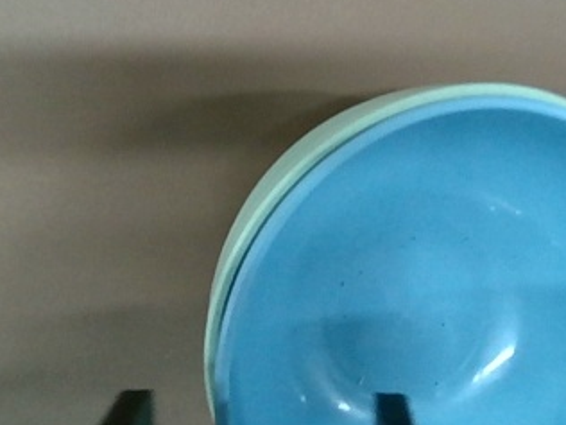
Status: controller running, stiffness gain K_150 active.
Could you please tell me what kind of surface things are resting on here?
A plain brownish surface.
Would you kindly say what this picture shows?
The picture shows a blue bowl stacked inside a pale green bowl on a plain brown surface, with the dark tips of a gripper at the bottom edge.
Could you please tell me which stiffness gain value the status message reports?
The status message reports a stiffness gain of K_150.
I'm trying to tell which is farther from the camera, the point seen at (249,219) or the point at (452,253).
I think the point at (452,253).
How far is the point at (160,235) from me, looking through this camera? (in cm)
Roughly 22cm.
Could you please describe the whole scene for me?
A blue bowl sits nested inside a pale green one, with both partly cut off at the right and bottom of the view. They rest on a plain brownish surface, with soft shadows to their left. Two dark gripper tips are just visible at the bottom edge.
